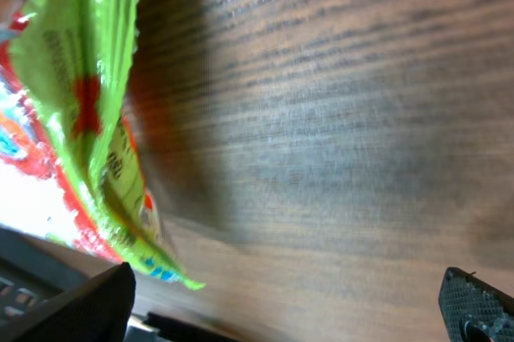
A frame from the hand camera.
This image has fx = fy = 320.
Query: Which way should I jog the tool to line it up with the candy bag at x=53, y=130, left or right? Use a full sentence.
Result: The candy bag at x=53, y=130 lies to the gripper's left.
